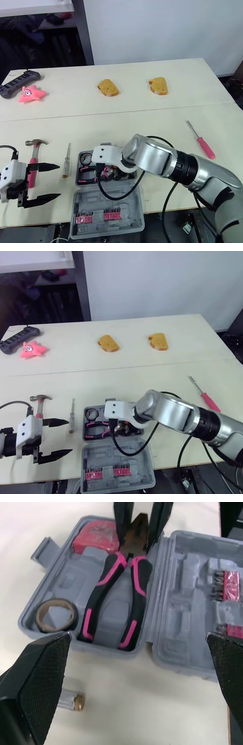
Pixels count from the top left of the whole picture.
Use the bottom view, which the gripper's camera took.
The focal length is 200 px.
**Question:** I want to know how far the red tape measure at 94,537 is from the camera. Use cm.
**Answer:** 25.6 centimetres or so.

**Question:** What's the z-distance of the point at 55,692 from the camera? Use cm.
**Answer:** Close to 8.0 centimetres.

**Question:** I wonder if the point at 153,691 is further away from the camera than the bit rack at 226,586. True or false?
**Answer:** false

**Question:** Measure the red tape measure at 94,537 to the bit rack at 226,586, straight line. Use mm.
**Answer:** 171 millimetres or so.

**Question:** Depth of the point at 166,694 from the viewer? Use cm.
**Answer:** The depth is 16.9 centimetres.

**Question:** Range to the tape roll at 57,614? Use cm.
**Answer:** Looks like 19.9 centimetres.

